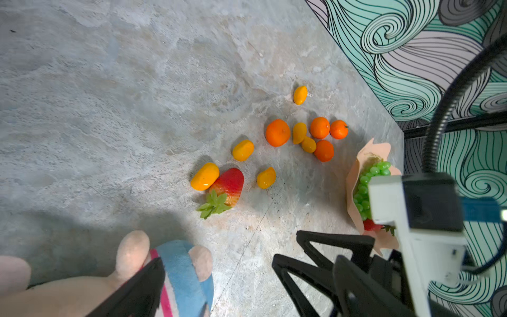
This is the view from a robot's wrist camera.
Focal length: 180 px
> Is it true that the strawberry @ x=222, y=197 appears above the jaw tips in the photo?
yes
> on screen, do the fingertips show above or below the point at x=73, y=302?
above
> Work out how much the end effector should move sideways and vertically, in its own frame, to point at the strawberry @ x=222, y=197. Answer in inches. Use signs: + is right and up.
-1.3, -1.9
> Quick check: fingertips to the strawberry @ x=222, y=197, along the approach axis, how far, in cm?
11.5
